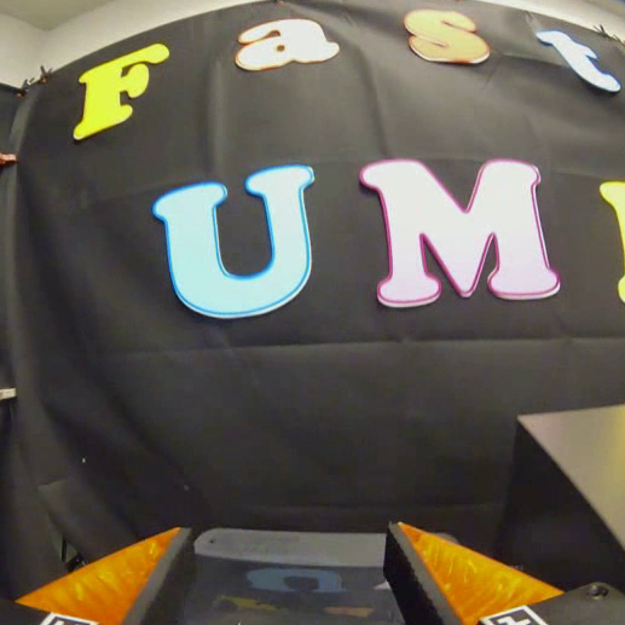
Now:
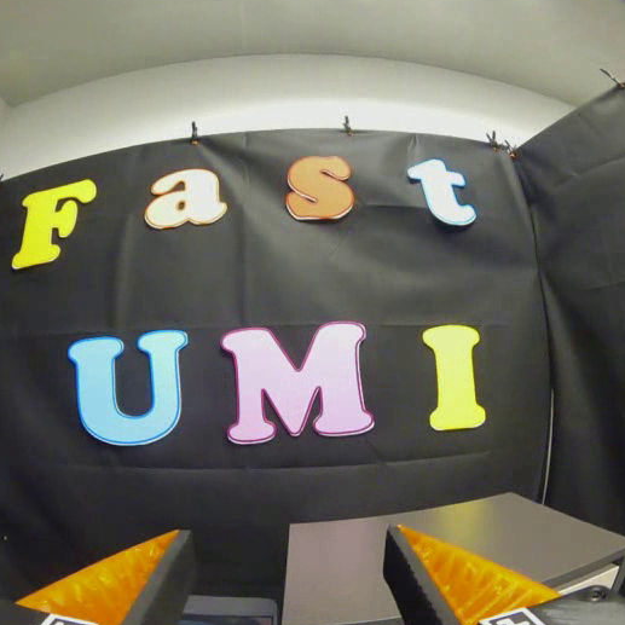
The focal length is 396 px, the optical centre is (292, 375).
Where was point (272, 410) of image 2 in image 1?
[435, 261]
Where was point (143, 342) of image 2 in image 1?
[253, 184]
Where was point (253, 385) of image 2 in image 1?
[408, 228]
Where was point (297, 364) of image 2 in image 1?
[463, 204]
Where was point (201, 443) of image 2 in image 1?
[341, 306]
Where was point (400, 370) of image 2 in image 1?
[580, 226]
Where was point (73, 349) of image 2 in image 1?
[159, 204]
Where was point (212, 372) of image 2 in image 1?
[351, 214]
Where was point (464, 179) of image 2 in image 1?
[594, 54]
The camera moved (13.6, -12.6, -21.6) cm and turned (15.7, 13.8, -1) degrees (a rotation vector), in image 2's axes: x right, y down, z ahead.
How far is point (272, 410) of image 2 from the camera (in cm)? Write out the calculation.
Same point in image 1: (435, 261)
Lens distortion: too large to triangulate
Depth by eye: about 92.4 cm
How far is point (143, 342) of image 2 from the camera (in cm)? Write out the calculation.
Same point in image 1: (253, 184)
Lens distortion: too large to triangulate
Depth by eye: about 93.3 cm
